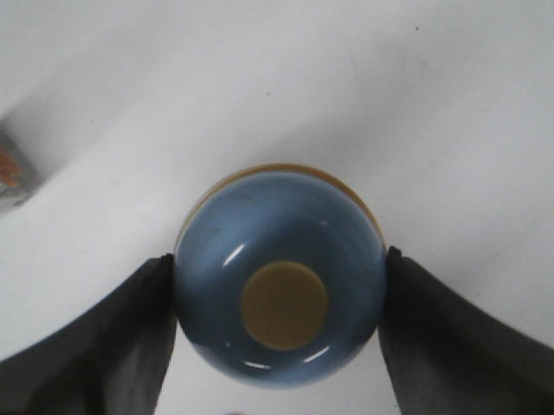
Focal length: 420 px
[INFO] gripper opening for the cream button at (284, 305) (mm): 19
